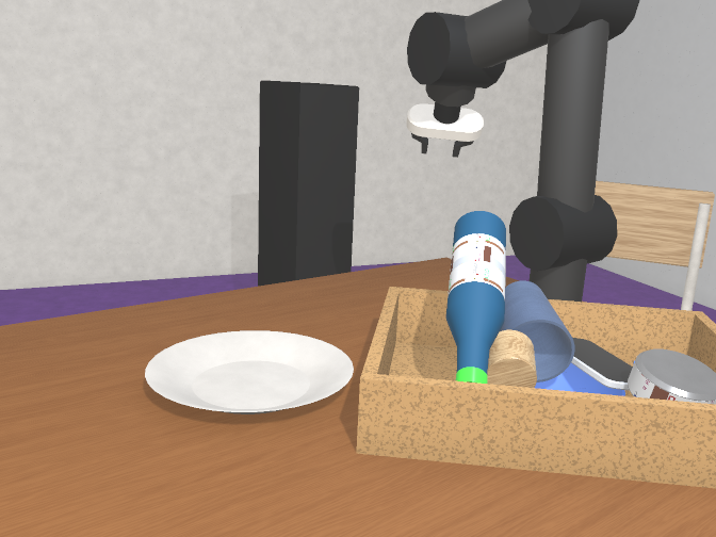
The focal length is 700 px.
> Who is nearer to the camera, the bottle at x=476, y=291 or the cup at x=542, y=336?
The bottle
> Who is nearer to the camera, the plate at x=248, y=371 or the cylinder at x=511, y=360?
The cylinder
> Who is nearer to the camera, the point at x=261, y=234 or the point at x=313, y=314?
The point at x=313, y=314
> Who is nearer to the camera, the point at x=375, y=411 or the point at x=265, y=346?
The point at x=375, y=411
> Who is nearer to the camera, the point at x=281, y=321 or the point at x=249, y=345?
The point at x=249, y=345
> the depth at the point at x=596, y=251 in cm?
94.3 cm
